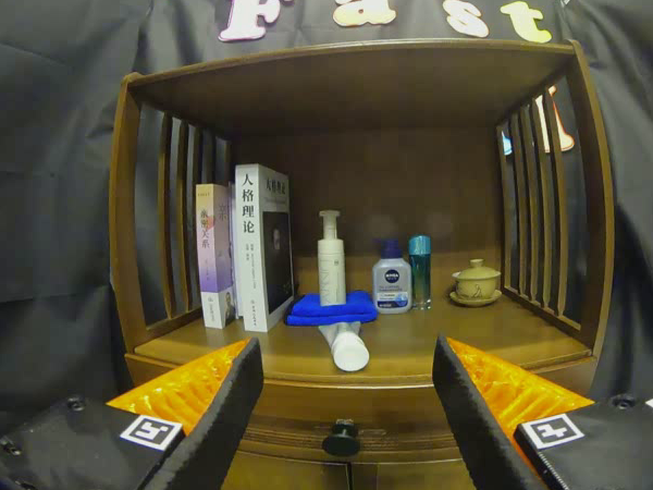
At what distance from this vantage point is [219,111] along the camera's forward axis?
0.50m

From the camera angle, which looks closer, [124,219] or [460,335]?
[124,219]

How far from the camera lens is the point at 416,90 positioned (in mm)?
438

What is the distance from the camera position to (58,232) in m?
0.75

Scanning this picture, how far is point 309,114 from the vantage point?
551 millimetres

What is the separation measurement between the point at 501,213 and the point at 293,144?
0.44 m

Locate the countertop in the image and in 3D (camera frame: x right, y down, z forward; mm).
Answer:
(509, 335), at (229, 141, 401)

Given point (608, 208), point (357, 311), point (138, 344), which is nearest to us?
point (608, 208)

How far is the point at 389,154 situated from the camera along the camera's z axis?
0.66 metres

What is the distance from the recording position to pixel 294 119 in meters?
0.57

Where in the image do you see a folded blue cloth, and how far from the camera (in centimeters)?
[319,315], 52.5 centimeters

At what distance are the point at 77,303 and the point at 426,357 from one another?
868 mm

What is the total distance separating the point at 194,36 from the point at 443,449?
1.53 meters

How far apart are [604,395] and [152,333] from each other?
1.25 metres

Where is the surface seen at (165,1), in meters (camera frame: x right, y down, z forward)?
(-0.737, -1.156, 1.070)

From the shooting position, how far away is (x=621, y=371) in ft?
2.46

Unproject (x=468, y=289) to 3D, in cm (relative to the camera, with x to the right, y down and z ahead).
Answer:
(22.7, 8.7, 54.3)

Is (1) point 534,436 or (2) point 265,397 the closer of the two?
(1) point 534,436

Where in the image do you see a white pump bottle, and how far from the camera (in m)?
(332, 259), 0.581 m

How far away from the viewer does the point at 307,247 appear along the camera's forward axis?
0.69 m

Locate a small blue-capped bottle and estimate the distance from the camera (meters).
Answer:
(393, 278), 0.551 meters

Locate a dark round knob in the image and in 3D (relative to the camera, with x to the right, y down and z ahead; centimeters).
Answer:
[341, 439], at (1.0, 22.6, 30.9)

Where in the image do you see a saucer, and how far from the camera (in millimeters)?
(476, 302), 534 millimeters
